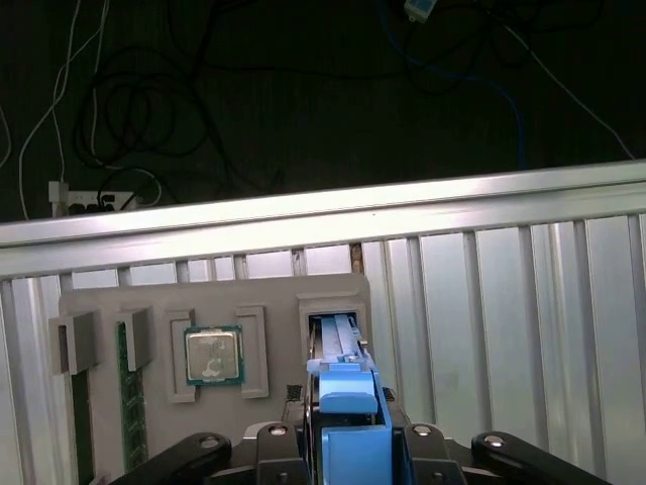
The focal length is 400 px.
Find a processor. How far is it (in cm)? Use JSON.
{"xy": [214, 357], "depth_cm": 25.2}
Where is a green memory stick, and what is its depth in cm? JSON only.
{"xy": [125, 404], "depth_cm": 24.2}
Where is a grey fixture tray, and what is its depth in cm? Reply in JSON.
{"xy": [262, 293], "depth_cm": 26.5}
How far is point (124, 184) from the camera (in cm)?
108.0
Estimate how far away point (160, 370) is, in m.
0.262
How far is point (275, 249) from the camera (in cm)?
27.3
